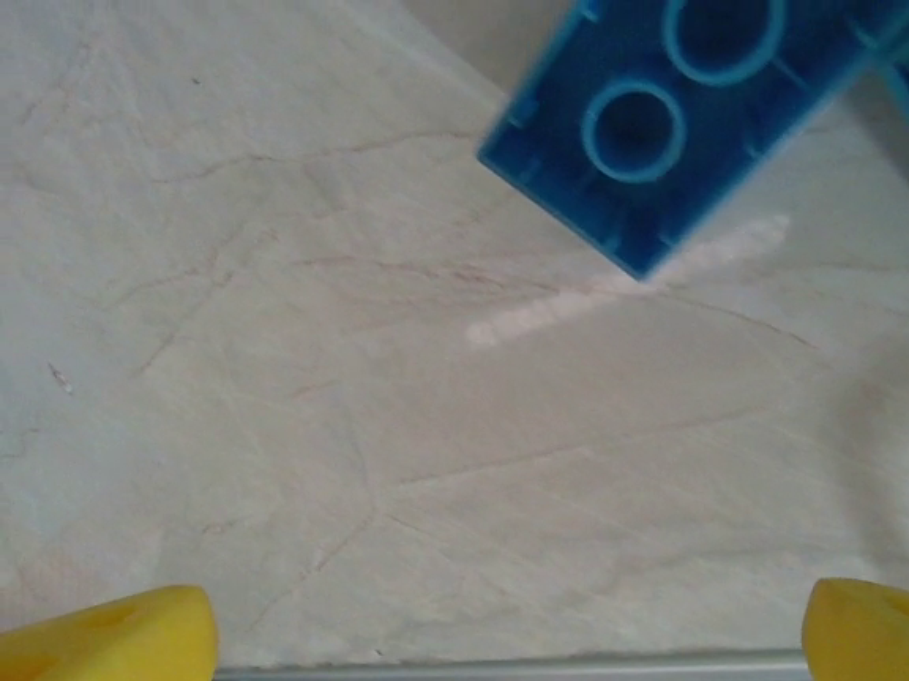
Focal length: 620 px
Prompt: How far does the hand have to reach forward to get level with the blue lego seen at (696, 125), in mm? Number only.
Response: 23

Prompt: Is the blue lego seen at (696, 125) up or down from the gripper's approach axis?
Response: up

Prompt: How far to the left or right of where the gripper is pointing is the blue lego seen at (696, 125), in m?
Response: right 0.026

